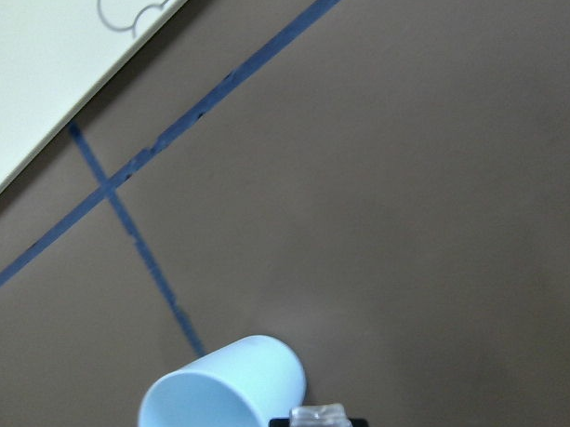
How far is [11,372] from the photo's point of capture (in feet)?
1.242

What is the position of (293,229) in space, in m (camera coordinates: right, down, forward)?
(0.005, 0.010, 0.276)

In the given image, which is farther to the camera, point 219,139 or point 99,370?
point 99,370

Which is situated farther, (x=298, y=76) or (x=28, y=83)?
(x=28, y=83)

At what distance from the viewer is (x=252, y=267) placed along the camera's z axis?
11.34 inches

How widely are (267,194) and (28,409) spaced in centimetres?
29.8

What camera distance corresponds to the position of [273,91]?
0.273 metres

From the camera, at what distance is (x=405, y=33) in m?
0.244

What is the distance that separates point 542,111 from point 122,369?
0.332 m

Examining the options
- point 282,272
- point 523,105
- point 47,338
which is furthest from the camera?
point 47,338

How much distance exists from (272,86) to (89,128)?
151 millimetres

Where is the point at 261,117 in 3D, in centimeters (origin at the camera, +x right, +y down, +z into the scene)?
(-1.5, -6.2, 27.7)

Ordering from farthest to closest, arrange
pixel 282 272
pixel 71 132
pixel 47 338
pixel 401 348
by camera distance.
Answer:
1. pixel 47 338
2. pixel 71 132
3. pixel 282 272
4. pixel 401 348

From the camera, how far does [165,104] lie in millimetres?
301

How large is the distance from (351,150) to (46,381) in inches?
12.62

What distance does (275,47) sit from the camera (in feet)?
0.888

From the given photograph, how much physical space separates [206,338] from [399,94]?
0.677 feet

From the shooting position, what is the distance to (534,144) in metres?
0.226

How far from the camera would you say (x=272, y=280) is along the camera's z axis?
284 millimetres

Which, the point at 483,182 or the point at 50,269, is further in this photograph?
the point at 50,269

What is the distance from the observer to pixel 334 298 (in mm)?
270

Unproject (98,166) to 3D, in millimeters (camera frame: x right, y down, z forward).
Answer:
(-142, -36, 326)

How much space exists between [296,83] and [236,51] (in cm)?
4.7
